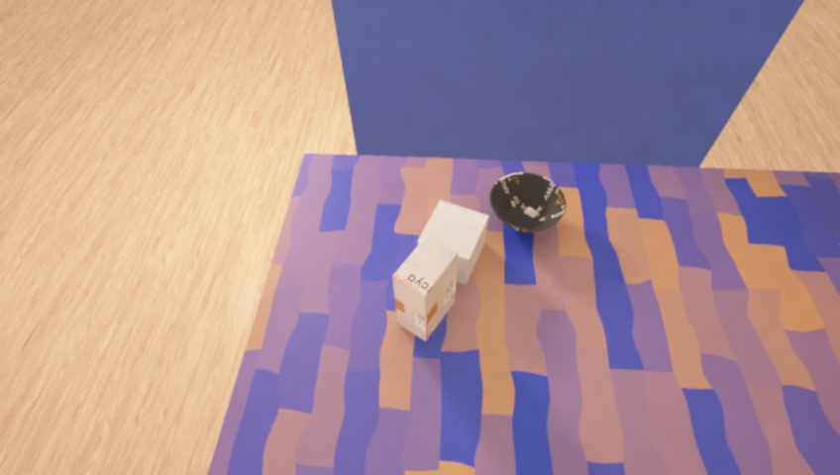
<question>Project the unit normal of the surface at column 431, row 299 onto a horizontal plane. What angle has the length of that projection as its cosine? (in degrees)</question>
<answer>0</answer>
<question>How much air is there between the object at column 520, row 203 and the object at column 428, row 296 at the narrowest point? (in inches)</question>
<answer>4</answer>
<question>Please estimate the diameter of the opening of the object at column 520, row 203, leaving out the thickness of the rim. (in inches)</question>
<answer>4</answer>
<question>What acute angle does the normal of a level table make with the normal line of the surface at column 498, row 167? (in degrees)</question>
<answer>0</answer>
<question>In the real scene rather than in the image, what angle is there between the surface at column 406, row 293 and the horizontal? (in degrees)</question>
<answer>90</answer>
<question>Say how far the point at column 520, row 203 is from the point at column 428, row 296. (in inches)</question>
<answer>10</answer>
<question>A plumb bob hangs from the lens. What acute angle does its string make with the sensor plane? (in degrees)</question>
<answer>54</answer>
